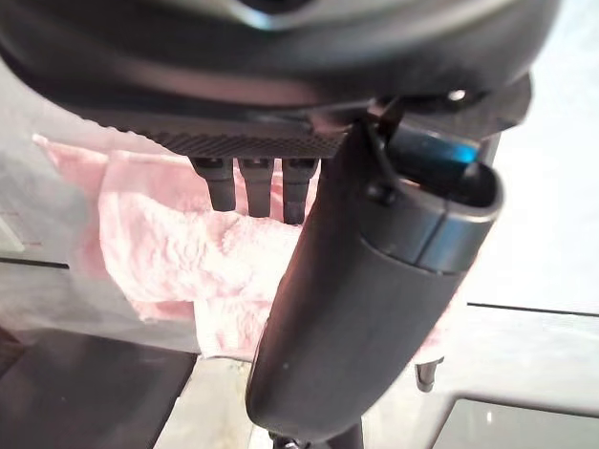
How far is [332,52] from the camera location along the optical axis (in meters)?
0.043

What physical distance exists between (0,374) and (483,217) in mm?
939

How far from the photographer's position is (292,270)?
0.241 ft

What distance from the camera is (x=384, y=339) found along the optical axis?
6.3 cm

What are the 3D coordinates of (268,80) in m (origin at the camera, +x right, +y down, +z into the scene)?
(-0.005, -0.023, 0.046)

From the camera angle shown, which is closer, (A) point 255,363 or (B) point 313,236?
(B) point 313,236

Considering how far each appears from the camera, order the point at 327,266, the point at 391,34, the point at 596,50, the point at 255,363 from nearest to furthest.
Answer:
the point at 391,34, the point at 327,266, the point at 255,363, the point at 596,50

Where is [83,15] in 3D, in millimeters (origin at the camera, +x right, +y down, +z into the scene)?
(-29, -28, 39)

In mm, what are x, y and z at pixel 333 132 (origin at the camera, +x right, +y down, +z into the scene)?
(8, -21, 65)

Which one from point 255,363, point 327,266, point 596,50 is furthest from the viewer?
point 596,50

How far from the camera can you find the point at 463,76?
4.5 centimetres

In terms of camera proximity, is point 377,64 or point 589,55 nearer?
point 377,64

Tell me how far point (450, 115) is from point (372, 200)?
1.8 cm

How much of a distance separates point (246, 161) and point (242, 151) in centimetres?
4.1

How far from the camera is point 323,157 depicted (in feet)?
0.304

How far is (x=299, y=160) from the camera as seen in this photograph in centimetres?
11.8

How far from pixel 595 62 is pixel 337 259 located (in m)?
0.234

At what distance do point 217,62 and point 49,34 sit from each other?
0.024 metres

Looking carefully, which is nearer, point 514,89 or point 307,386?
point 514,89

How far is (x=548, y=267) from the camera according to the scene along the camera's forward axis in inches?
10.30

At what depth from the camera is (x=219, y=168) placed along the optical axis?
131mm

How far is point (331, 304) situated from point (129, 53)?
56 millimetres

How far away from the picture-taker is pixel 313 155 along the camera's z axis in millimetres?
91
